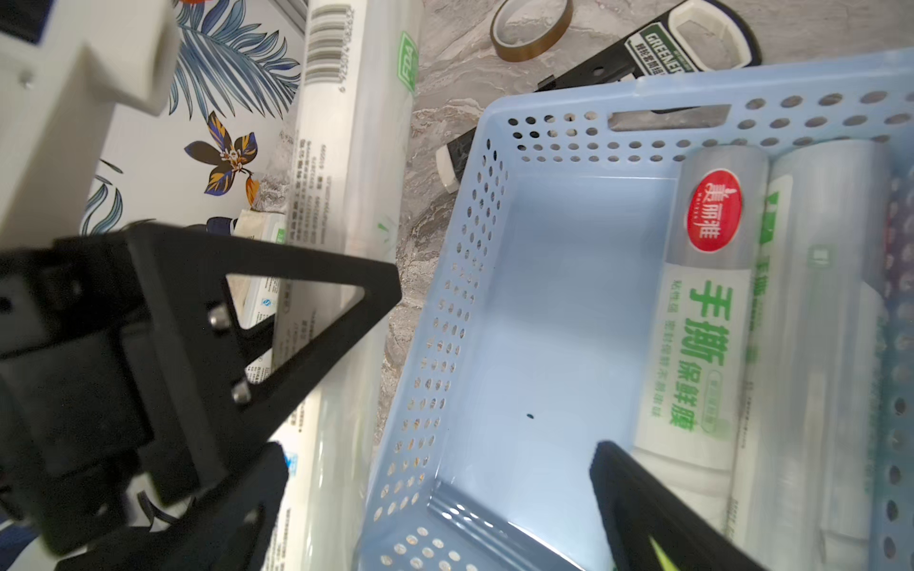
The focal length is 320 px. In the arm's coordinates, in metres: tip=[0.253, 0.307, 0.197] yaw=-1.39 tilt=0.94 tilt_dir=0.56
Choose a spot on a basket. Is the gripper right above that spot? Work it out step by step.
Basket: pixel (525, 367)
Going straight down, the gripper lands at: (556, 437)
Error right in the image ≈ -0.019 m
Error up in the image ≈ 0.050 m
Image right, in the arm's axes = (cos(yaw), sin(yaw)) = (cos(-1.39), sin(-1.39)) = (0.180, -0.984)
Image up, in the arm's axes = (-sin(yaw), cos(yaw)) = (0.984, 0.180)
Move = error right × image right + error up × image up = -0.019 × (0.180, -0.984) + 0.050 × (0.984, 0.180) = (0.046, 0.028) m
Target = tip + move = (0.253, 0.307) + (0.046, 0.028) = (0.299, 0.335) m
Distance to move = √(0.046² + 0.028²) = 0.054 m
Lined up (within 0.02 m)? 0.054 ≥ 0.02, so no
